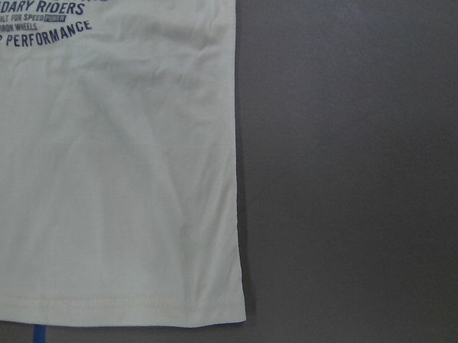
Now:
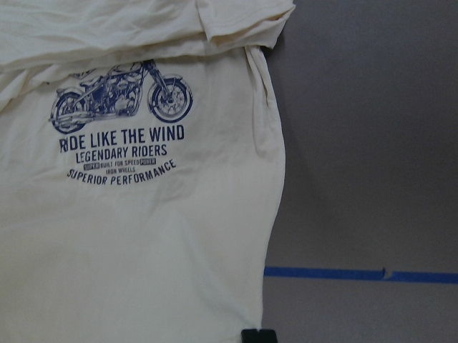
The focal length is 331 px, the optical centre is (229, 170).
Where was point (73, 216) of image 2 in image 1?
out of view
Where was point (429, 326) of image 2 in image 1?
out of view
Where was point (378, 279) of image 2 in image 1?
out of view
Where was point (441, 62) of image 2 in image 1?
out of view
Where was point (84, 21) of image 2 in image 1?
out of view
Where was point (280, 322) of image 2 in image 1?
out of view
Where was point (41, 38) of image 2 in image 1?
out of view
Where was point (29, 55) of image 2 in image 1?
out of view
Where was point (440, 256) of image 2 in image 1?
out of view
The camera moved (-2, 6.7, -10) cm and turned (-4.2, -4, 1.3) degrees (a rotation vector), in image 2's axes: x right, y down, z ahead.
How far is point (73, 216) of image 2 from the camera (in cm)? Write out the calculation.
Same point in image 1: out of view, so can't triangulate
Depth ≈ 36.8 cm
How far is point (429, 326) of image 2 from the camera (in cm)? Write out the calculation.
Same point in image 1: out of view, so can't triangulate
Depth ≈ 32.8 cm
